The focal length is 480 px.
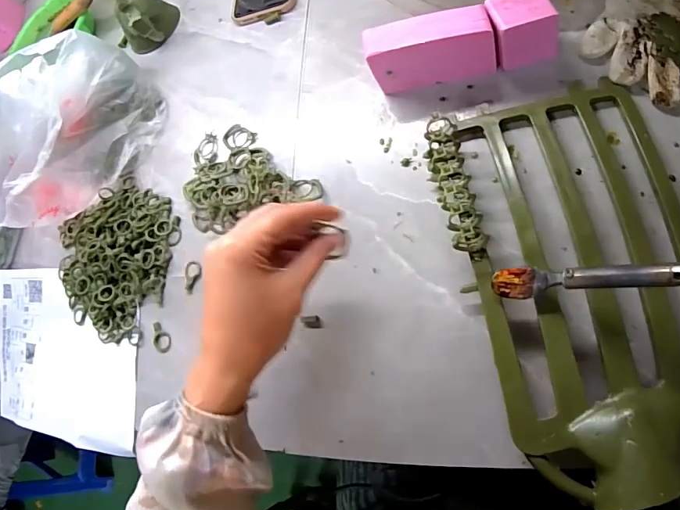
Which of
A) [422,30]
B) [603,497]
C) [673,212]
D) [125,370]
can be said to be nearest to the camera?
[603,497]

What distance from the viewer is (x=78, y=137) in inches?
19.76

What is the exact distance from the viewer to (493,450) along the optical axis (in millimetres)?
359

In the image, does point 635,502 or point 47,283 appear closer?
point 635,502

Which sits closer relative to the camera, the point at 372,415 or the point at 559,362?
the point at 559,362

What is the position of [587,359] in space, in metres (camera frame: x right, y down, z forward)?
(0.191, 0.078, 0.331)

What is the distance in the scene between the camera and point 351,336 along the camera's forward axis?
40.4 cm

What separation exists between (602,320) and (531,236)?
0.085 meters

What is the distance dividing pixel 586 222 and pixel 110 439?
1.674 ft

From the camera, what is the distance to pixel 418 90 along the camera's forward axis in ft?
1.395

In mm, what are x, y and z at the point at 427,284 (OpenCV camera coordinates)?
(72, 24, 393)

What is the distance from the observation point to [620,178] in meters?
0.342

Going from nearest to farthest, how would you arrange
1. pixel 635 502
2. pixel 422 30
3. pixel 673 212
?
pixel 635 502
pixel 673 212
pixel 422 30

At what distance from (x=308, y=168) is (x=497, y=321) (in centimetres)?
22.3

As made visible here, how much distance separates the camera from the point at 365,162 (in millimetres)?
428

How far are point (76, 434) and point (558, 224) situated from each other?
54.6 cm

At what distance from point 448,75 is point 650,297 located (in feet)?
0.848

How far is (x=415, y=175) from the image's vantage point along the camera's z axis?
41.3cm

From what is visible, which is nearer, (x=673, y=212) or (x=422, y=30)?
(x=673, y=212)

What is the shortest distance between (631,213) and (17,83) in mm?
564

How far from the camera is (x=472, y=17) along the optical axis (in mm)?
353

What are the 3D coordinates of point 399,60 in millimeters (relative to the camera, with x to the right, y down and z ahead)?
(49, -168, 389)

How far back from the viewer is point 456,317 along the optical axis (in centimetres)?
38.0
